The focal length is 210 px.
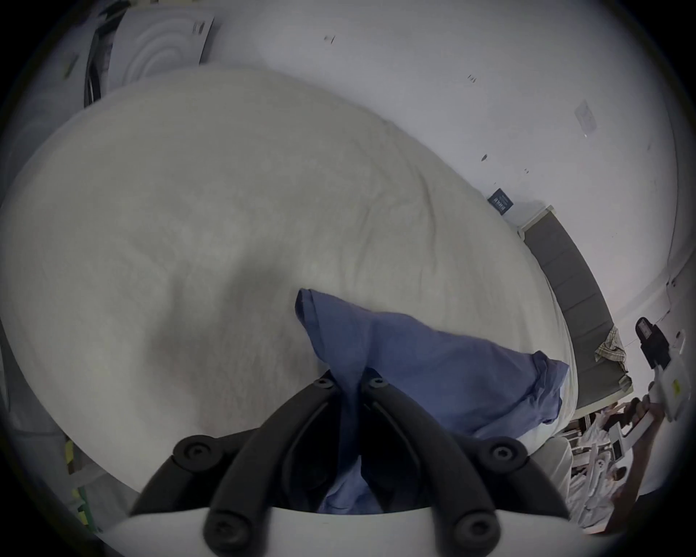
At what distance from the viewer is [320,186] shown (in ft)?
0.80

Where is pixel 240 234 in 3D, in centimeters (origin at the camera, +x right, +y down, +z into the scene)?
(-9.4, -3.9, 16.2)

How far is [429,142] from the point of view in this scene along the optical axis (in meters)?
0.86

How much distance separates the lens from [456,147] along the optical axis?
0.84m

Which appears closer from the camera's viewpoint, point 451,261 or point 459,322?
point 459,322

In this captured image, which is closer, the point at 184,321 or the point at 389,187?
the point at 184,321

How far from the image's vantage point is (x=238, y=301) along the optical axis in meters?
0.14

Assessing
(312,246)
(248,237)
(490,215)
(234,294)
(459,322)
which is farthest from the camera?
(490,215)

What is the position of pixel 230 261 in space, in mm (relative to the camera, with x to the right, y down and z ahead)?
(-94, -14, 147)

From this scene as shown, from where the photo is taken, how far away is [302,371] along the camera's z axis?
0.14m

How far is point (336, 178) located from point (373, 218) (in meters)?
0.08

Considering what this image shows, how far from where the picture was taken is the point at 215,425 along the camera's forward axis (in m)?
0.09

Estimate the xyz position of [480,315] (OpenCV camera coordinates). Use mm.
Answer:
(218, 60, 292)

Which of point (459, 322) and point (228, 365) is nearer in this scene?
point (228, 365)

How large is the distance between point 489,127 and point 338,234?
1.14 metres

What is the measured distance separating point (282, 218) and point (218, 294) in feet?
0.32

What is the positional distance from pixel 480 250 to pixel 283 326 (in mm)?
467

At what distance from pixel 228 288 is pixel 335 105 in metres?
0.67

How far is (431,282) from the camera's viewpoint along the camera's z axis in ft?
0.85

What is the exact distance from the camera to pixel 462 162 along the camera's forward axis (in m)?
0.90

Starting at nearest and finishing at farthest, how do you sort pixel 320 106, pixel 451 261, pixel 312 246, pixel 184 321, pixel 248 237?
1. pixel 184 321
2. pixel 248 237
3. pixel 312 246
4. pixel 451 261
5. pixel 320 106

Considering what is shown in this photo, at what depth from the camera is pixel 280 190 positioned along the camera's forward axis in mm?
208

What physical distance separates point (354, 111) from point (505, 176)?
0.95 meters
